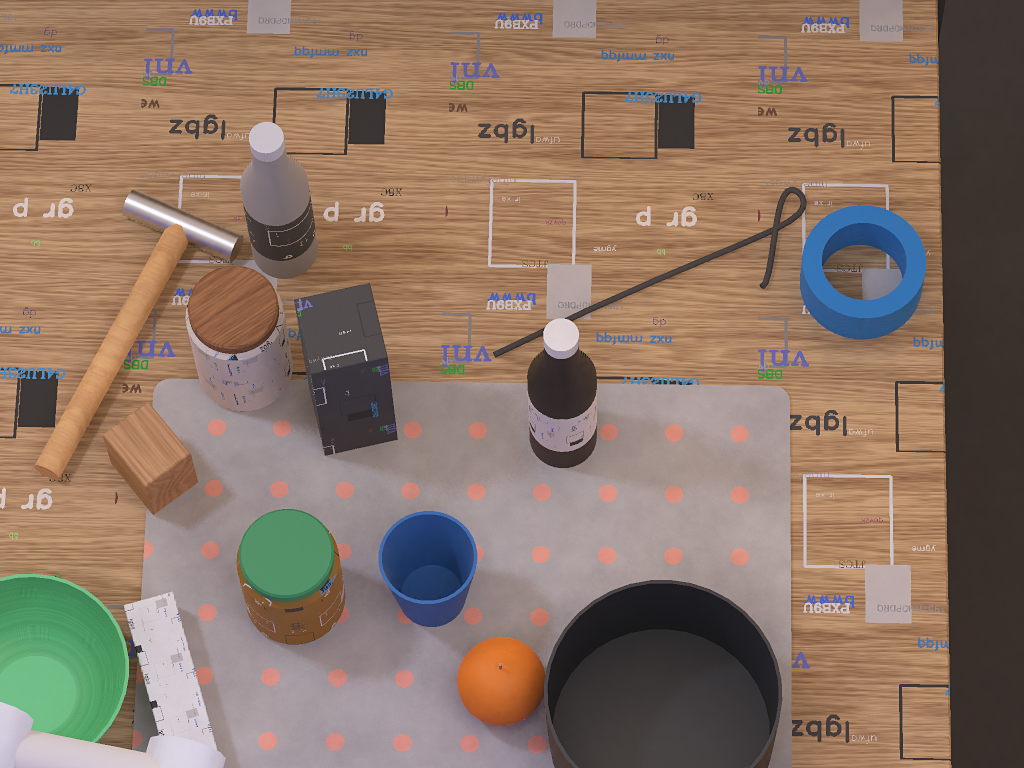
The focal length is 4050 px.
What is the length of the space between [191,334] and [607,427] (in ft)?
1.260

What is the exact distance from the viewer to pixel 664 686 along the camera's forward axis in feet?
11.530

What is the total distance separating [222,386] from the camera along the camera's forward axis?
357.2 cm

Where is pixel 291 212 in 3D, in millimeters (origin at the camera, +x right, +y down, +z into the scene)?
(-193, -150, 3555)

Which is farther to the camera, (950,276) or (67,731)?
(950,276)

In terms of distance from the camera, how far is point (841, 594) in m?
3.551

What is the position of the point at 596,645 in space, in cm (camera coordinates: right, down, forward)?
(7.3, 22.7, 352.1)

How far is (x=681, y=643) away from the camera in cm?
352.9

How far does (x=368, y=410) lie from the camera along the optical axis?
353.3 cm

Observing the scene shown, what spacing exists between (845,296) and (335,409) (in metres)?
0.470

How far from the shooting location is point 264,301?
3510 millimetres

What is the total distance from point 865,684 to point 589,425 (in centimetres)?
32.9

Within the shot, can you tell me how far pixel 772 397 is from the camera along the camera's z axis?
3.620 metres

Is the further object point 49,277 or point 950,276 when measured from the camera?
point 950,276

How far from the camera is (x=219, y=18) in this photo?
148.82 inches

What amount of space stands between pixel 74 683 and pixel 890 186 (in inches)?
34.15
